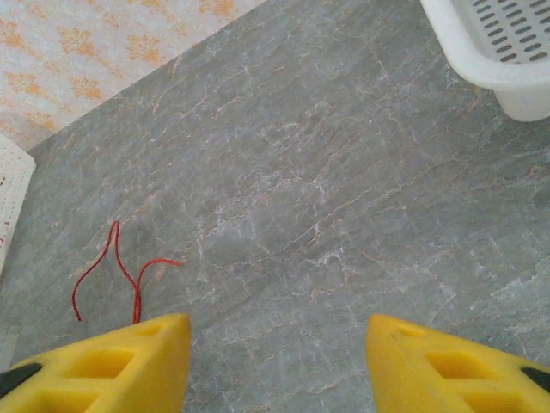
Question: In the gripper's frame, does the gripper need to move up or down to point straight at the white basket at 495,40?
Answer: Up.

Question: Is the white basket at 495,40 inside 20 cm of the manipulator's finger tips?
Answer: Nope.

